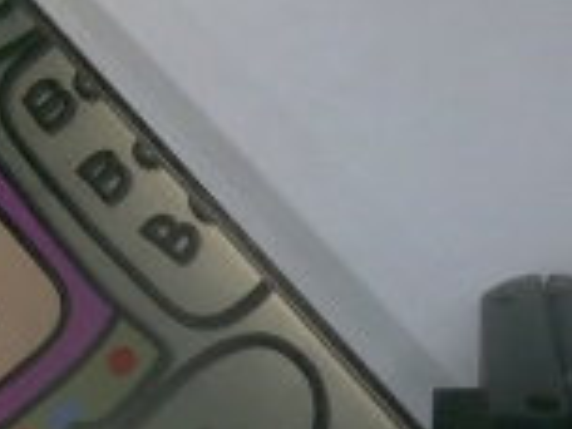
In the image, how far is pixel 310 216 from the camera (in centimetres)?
12.5

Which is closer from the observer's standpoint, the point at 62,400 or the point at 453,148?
the point at 62,400

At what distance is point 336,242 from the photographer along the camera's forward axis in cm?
12.2

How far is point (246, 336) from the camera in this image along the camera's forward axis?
0.098 metres

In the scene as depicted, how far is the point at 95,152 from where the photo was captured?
0.114 metres

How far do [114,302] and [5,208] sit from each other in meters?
0.021

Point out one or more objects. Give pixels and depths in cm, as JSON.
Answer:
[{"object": "case", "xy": [16, 412], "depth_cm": 10.3}]

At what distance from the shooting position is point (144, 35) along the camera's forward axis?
14.5 cm

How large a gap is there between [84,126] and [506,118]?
5.9cm

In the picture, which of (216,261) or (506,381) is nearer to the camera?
(506,381)

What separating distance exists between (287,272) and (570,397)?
2.17 inches

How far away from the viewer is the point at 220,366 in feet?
0.320

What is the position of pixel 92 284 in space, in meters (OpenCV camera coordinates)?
(-0.023, 0.009, 0.106)

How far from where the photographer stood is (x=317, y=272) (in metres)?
0.122

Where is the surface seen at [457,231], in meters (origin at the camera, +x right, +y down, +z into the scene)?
(0.025, 0.002, 0.118)

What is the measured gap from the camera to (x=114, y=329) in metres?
0.103

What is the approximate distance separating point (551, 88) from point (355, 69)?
0.031 m

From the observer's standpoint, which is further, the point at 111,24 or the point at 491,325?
the point at 111,24
